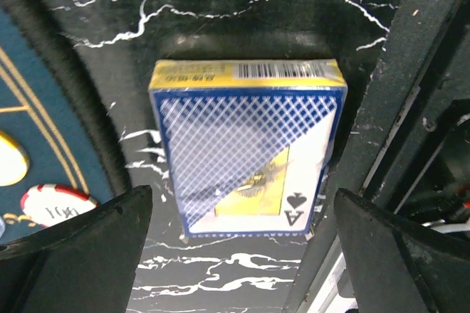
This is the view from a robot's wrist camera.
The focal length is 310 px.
Do you know how far the fingertips are from the card deck box at [246, 149]?
Answer:
I'd put it at 3.7 cm.
